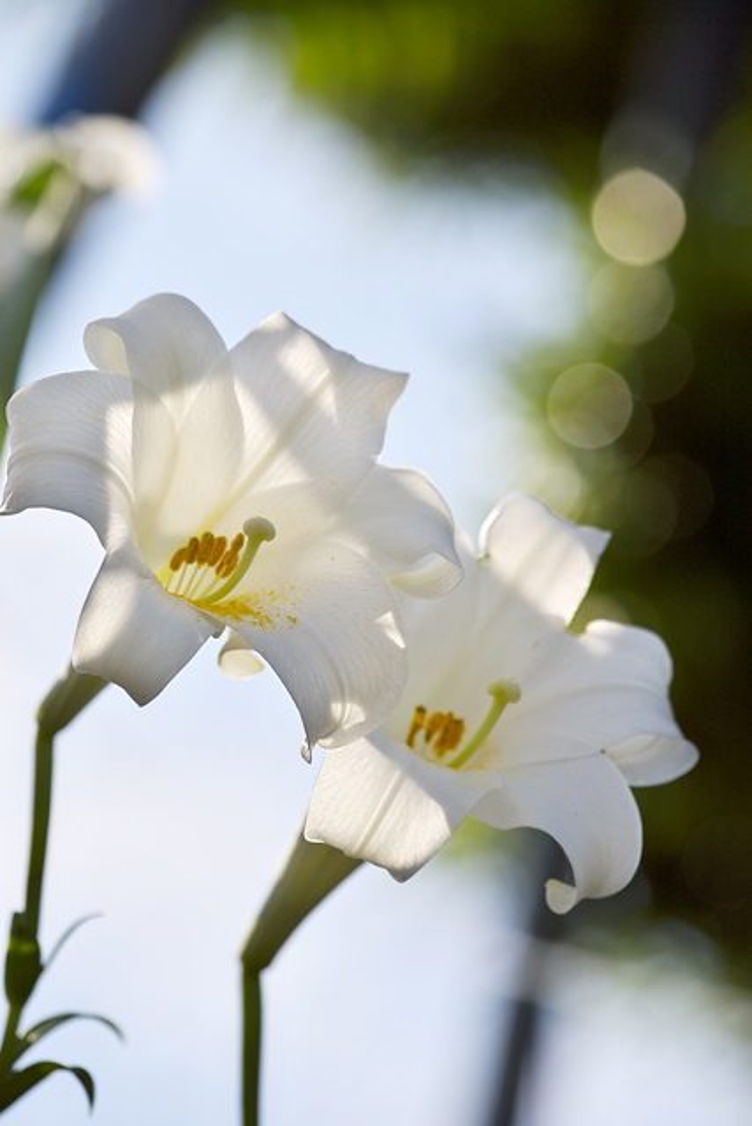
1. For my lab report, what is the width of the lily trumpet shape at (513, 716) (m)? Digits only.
0.124
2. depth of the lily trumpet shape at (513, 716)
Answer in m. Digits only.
0.500
